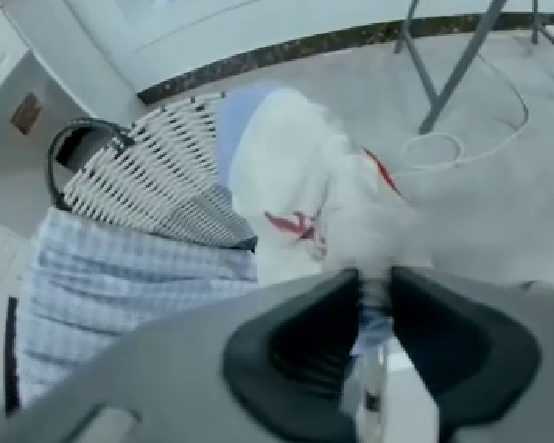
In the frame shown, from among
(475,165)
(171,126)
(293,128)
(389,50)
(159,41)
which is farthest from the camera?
(159,41)

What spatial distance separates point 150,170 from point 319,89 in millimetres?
654

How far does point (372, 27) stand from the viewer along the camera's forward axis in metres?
0.638

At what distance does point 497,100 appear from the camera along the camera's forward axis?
41.7 centimetres

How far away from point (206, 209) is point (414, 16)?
0.949m

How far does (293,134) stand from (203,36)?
96.9 centimetres

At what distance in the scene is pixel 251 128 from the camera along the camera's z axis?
0.644ft

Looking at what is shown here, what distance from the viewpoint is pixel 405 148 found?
0.527 meters

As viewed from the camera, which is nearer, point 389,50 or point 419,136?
point 419,136

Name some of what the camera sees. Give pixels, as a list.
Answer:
- wicker laundry basket (147, 171)

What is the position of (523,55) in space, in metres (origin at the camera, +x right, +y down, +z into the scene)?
(0.868, -0.573, 0.384)

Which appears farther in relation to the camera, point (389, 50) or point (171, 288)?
point (389, 50)

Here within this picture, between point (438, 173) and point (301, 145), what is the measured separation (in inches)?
18.45

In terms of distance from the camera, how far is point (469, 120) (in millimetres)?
449

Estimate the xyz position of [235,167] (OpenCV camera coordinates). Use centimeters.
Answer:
(-4.1, -5.0, 23.2)

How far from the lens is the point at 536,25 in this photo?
0.299m

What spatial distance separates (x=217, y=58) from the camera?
896mm

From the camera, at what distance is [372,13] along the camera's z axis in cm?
58.1
